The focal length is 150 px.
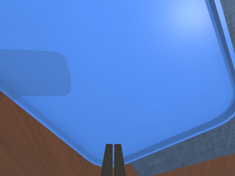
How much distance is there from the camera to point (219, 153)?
0.862 feet

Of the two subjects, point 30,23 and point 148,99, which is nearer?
point 30,23

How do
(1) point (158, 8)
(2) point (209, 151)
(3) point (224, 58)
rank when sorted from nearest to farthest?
1. (1) point (158, 8)
2. (3) point (224, 58)
3. (2) point (209, 151)

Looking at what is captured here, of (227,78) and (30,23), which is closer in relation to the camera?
(30,23)

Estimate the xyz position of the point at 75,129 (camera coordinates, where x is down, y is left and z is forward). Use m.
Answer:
(0.062, 0.062, 0.225)

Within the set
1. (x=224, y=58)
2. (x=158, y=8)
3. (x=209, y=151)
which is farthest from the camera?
(x=209, y=151)

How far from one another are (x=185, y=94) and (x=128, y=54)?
92 millimetres

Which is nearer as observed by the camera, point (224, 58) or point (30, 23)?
point (30, 23)

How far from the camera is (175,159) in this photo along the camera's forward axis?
0.884ft

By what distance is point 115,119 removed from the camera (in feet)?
0.707

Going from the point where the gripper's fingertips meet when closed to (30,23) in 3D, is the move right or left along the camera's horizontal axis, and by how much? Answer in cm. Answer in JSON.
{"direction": "left", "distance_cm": 8.4}

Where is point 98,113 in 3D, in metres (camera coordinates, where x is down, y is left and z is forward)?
(0.036, 0.026, 0.210)

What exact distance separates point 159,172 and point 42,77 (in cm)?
26.5

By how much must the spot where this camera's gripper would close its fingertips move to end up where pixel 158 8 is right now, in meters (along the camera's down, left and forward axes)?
(-0.115, -0.042, 0.051)

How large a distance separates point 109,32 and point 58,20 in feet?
0.169

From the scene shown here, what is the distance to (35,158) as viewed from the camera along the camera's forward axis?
0.868 feet

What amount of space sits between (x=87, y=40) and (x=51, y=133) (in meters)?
0.158

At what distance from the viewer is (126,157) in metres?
0.259

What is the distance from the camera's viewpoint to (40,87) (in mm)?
188

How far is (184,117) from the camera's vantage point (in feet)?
0.706

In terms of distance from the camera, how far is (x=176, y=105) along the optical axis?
204mm

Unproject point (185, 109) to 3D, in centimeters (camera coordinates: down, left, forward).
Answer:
(2.9, -9.3, 20.8)

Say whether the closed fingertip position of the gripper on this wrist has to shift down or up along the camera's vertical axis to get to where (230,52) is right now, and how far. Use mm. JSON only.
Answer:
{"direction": "up", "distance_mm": 77}

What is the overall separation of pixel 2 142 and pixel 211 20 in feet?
1.078

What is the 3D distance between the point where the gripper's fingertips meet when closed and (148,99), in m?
0.116

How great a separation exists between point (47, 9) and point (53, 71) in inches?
2.58

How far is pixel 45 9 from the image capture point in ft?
0.473
